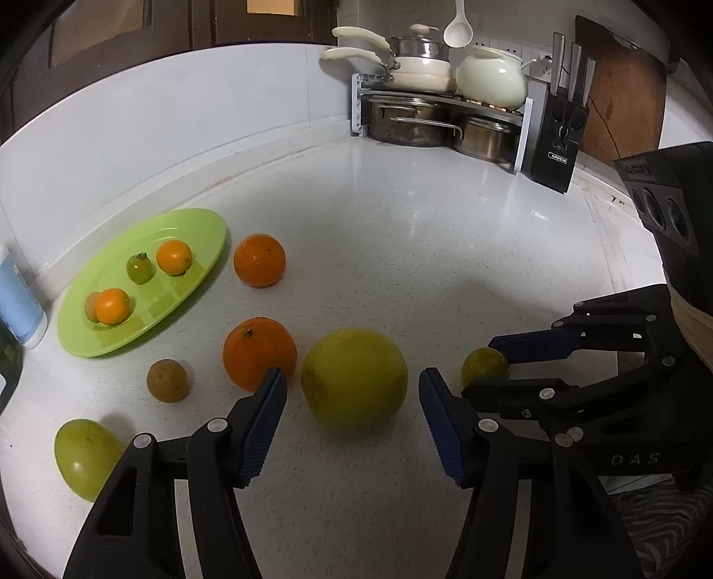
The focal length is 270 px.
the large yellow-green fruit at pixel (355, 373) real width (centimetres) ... 5
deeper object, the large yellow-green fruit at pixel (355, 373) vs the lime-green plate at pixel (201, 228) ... lime-green plate
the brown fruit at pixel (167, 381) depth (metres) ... 0.13
